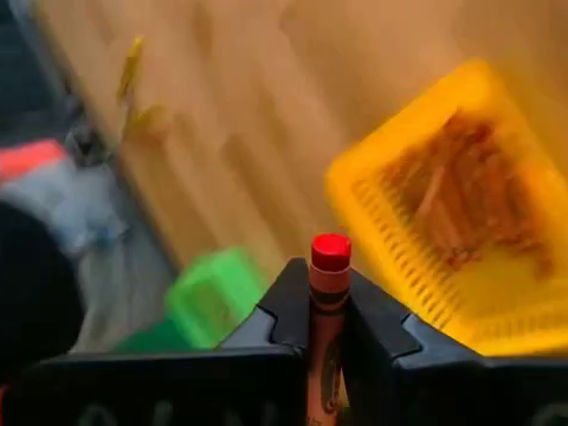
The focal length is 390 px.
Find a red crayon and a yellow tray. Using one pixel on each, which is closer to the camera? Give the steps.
Red crayon: pixel (331, 246), depth ≈ 7.9 cm
Yellow tray: pixel (511, 314), depth ≈ 24.6 cm
Depths: 7.9 < 24.6
Closer to the camera: red crayon
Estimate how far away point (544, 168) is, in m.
0.196
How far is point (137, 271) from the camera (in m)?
0.553
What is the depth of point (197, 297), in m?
0.452
